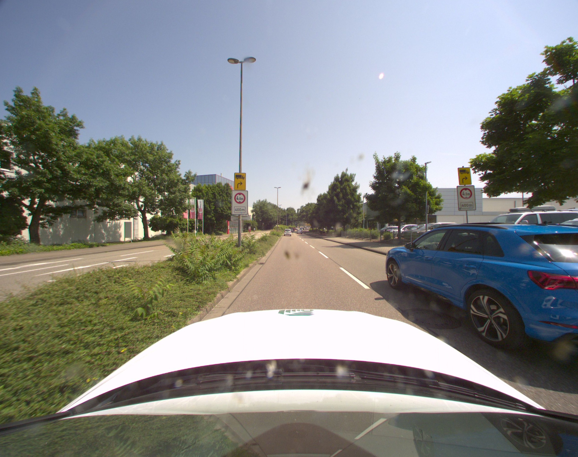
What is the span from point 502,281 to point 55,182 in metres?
24.7

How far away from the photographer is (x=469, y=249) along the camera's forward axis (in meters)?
3.27

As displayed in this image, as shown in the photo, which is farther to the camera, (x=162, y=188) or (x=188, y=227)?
(x=188, y=227)

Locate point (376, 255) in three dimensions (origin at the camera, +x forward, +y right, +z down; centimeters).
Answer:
(1218, 473, 158)

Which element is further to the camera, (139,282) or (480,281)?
(139,282)

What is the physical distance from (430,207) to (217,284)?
17788 mm

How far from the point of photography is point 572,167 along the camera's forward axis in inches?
253

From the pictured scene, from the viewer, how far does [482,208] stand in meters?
36.0

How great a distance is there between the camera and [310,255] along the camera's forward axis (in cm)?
1263

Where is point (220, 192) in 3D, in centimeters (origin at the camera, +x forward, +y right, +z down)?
(4823, -1621, -754)

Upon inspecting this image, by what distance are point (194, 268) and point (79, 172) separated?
19.2 meters

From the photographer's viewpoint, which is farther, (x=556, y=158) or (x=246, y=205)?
(x=246, y=205)

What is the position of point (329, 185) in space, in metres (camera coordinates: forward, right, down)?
(46.84, 7.99, -8.88)

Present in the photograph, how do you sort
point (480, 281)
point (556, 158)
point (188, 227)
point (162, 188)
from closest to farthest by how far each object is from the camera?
point (480, 281) < point (556, 158) < point (162, 188) < point (188, 227)

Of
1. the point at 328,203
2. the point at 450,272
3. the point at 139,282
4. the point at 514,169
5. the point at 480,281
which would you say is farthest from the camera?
the point at 328,203

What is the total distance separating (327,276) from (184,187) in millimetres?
31416

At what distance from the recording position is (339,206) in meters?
36.8

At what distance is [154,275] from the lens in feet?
12.0

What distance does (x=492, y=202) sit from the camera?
41.0m

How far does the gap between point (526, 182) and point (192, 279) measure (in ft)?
37.3

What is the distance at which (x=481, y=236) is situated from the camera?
3138mm

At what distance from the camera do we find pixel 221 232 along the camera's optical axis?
58082 mm

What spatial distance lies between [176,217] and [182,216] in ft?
10.6
